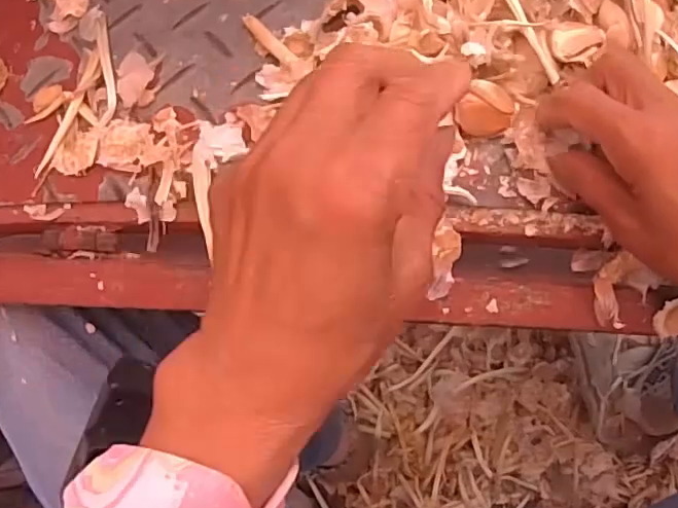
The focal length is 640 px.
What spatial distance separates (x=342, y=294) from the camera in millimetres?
178

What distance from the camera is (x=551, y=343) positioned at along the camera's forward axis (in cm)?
65.8

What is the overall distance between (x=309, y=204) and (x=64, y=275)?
0.628 ft

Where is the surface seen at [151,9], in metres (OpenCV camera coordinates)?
(-0.107, -0.142, 0.334)

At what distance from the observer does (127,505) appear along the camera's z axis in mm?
191

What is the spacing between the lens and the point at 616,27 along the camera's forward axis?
0.29 meters

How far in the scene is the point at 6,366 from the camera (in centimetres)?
32.8

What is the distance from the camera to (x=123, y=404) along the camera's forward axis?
0.23 m

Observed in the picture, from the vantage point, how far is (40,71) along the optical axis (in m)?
0.33

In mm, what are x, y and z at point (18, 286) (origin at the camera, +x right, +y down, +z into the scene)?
(-171, 14, 307)

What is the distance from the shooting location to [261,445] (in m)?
0.19

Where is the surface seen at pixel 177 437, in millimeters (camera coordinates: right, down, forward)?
(-53, 59, 195)

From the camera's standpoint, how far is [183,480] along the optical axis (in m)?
0.19
